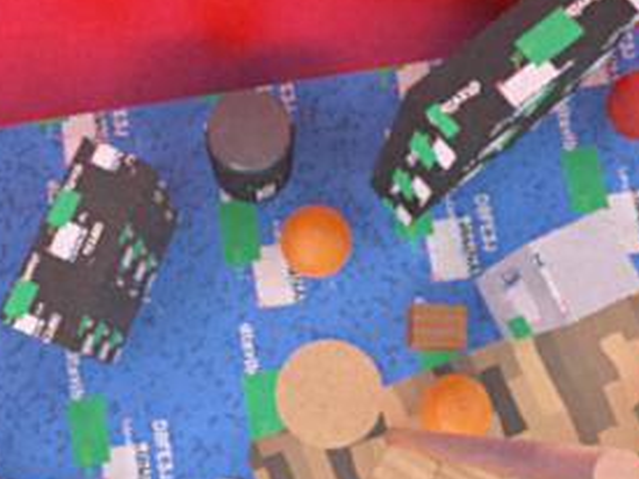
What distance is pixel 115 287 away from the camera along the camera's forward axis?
2.620 feet

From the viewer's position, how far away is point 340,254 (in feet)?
3.012

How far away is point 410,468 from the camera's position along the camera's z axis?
93.0 cm

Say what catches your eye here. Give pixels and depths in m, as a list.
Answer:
- coaster (328, 394): 0.941 m
- box (94, 254): 0.749 m
- block (435, 326): 0.916 m

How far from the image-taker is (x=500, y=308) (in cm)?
92.6
